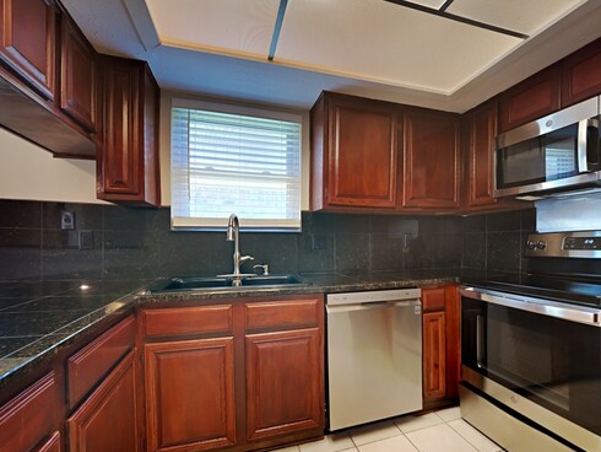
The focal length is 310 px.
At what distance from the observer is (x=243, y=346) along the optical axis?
1608mm

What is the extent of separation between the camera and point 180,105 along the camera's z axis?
219 centimetres

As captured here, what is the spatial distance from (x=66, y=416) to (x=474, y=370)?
78.3 inches

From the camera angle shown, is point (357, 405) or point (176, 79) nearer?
point (357, 405)

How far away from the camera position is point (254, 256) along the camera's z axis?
2258mm

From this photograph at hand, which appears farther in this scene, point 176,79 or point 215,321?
point 176,79

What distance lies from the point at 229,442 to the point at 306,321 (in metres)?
0.74

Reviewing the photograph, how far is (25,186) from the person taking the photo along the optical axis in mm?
1945

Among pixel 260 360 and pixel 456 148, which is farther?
pixel 456 148

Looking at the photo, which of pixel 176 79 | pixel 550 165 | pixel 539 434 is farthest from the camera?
pixel 176 79

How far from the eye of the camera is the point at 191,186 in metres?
2.20

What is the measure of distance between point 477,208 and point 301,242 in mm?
1340

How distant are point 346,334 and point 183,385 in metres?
0.89

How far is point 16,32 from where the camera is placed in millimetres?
1171

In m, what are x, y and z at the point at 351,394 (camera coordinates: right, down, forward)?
(0.30, 1.00, 1.71)

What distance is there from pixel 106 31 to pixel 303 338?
5.86 feet

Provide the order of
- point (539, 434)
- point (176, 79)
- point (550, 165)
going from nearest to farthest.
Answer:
point (539, 434)
point (550, 165)
point (176, 79)

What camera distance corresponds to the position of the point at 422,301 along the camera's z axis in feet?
6.24

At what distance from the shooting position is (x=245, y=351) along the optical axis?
1609mm

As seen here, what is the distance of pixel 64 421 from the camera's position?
2.91ft

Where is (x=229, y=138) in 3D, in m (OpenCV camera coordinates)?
(-0.48, -0.60, 2.28)

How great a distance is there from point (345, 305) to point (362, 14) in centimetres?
143

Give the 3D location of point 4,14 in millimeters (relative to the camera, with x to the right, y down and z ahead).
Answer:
(-927, -658, 1112)
